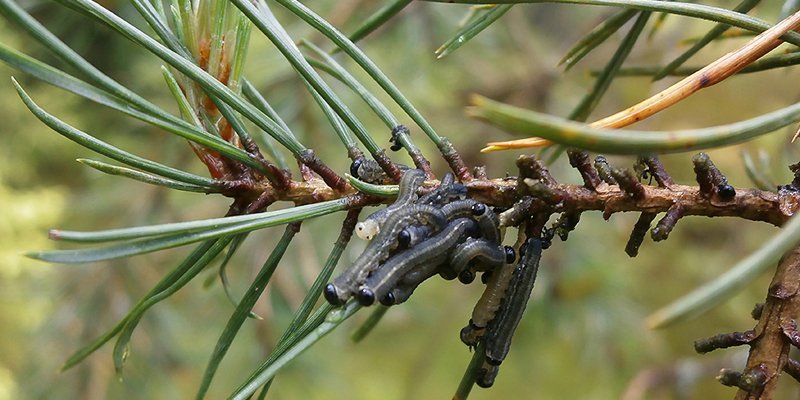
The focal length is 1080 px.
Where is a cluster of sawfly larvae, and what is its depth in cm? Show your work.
Location: (444, 255)
Edge pixels: (362, 221), (524, 303)
Apparent span = √((524 - 362)² + (303 - 221)²) = 182 px
Physical span ≈ 2.7 cm
Depth = focal length × physical span / apparent span = 1080 × 2.7 / 182 = 16.0 cm
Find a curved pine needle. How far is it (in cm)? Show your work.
Location: (185, 238)
Edge pixels: (29, 256), (344, 205)
Apparent span = √((344 - 29)² + (256 - 205)²) = 319 px
Physical span ≈ 4.4 cm
Depth = focal length × physical span / apparent span = 1080 × 4.4 / 319 = 14.9 cm
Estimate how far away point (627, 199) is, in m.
0.165
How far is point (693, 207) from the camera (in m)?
0.165
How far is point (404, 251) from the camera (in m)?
0.154
